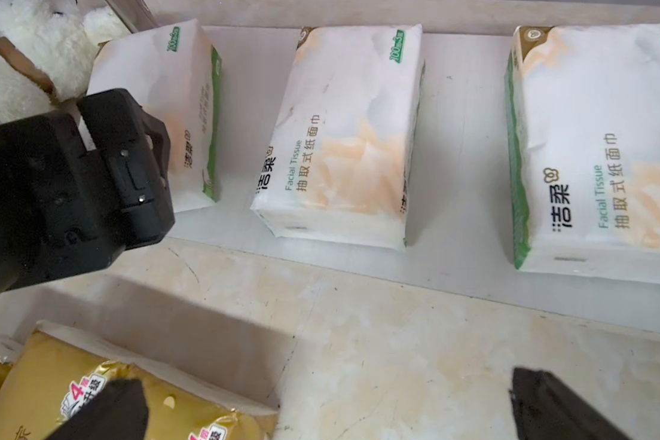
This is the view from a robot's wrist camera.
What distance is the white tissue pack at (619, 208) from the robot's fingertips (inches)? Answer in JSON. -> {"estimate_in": 6.9}
